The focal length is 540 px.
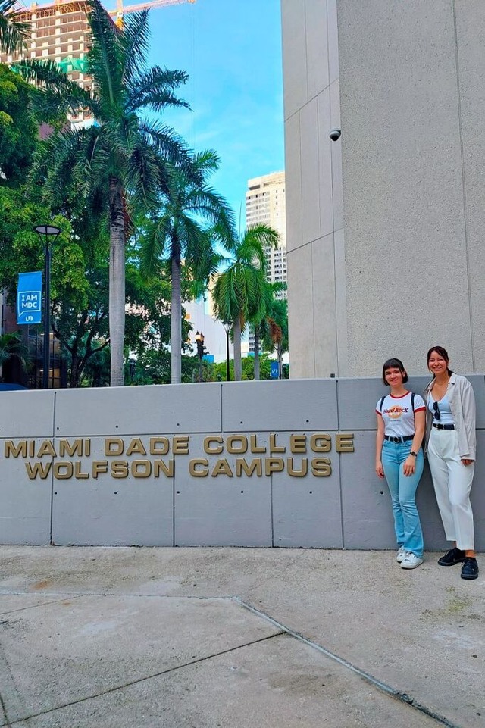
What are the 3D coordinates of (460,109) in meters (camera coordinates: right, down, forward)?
(2.46, -2.87, 6.11)

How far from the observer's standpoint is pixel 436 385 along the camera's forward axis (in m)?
4.79

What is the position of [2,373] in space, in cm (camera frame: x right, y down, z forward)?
(-1485, 61, 3350)

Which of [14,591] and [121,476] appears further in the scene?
[121,476]

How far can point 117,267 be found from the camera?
21328 millimetres

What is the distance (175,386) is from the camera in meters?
5.86

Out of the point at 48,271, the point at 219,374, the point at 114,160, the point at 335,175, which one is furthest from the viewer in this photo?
the point at 219,374

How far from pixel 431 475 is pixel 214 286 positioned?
87.5 feet

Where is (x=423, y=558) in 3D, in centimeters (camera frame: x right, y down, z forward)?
(162, 175, 486)

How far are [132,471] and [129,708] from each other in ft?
10.9

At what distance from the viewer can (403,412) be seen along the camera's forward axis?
15.9 feet

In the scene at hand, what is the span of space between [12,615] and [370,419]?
11.5 feet

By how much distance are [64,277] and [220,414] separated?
19490mm

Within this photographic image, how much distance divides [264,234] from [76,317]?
12.6m

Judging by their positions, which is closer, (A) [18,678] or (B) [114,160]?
(A) [18,678]

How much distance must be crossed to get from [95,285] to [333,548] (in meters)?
30.3

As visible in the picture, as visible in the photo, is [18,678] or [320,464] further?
[320,464]

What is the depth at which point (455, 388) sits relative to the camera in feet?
15.1

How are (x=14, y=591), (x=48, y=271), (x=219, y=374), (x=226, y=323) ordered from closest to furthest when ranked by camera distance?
(x=14, y=591)
(x=48, y=271)
(x=226, y=323)
(x=219, y=374)

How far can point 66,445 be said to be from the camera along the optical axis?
6.06m

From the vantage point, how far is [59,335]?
33625 mm

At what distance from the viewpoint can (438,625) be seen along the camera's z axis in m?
3.46

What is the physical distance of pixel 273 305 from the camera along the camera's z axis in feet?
140
